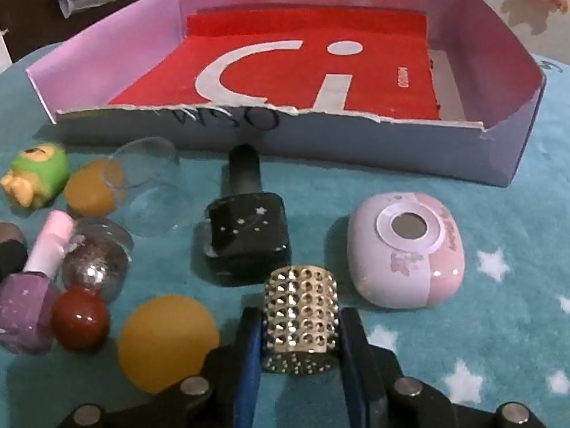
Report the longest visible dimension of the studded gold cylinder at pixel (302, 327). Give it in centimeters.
3.7 centimeters
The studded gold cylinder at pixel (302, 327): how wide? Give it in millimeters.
23 millimeters
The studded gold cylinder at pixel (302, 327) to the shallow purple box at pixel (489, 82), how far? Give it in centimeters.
21.5 centimeters
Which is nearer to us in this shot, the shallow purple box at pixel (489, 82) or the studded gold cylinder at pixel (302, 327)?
the studded gold cylinder
